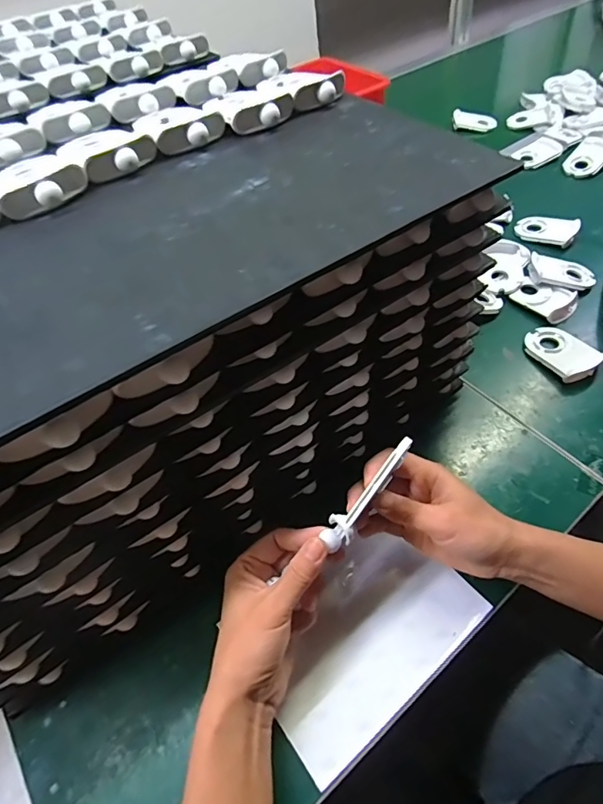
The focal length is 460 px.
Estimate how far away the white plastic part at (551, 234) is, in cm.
67.4
